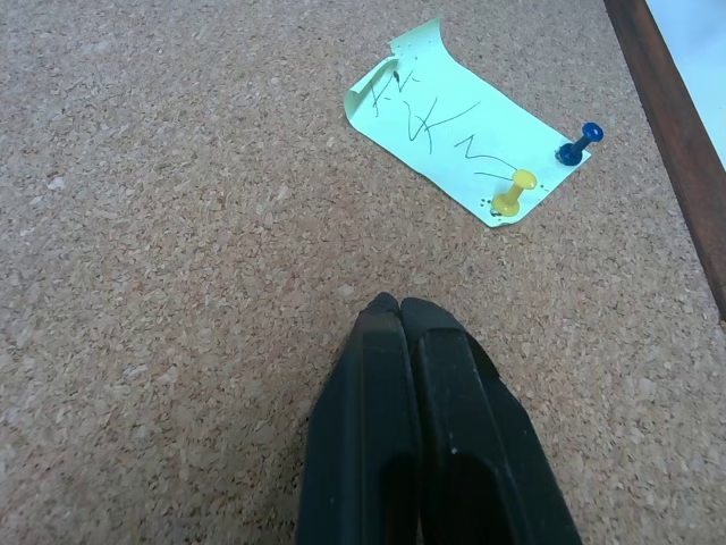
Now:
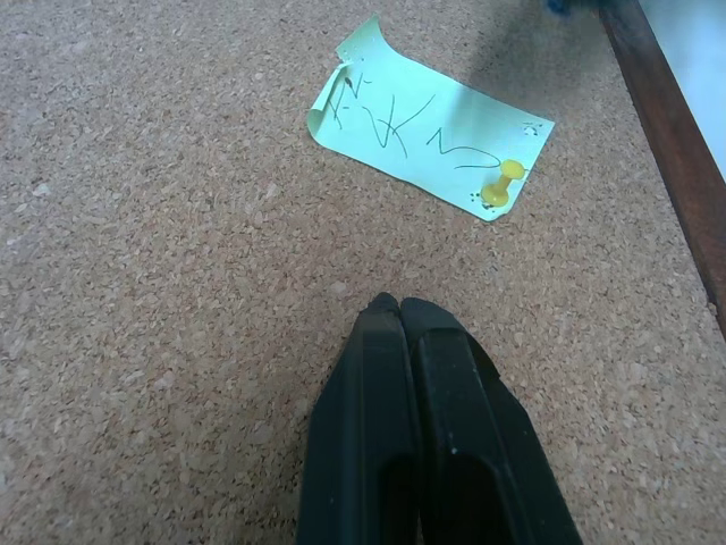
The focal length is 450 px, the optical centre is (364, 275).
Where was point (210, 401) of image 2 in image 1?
[213, 398]
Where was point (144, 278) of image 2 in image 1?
[153, 274]
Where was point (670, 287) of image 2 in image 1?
[682, 304]
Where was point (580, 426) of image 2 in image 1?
[586, 440]
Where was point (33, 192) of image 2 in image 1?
[48, 185]
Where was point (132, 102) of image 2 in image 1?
[149, 102]
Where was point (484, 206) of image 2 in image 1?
[492, 213]
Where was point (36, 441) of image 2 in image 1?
[38, 430]
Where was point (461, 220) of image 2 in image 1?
[471, 229]
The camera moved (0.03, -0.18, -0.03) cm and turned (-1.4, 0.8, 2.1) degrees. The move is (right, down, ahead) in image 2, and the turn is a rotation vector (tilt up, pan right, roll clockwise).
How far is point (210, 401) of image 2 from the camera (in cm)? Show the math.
Match in image 1: (213, 398)
Lens distortion: small
With the camera's turn undone = (213, 398) rotated by (1.4, -0.8, -2.1) degrees = (211, 392)
Shift in y = 392 − 401 = -9 px, too small to triangulate
Depth by eye ≈ 9.3 cm
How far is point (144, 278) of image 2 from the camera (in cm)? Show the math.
Match in image 1: (153, 274)
Lens distortion: small
With the camera's turn undone = (153, 274) rotated by (1.4, -0.8, -2.1) degrees = (145, 271)
Shift in y = 271 − 278 = -7 px, too small to triangulate
Depth by eye ≈ 10.7 cm
